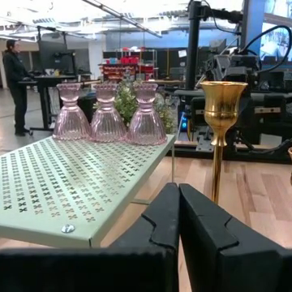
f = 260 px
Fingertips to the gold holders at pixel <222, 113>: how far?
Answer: ~9 centimetres
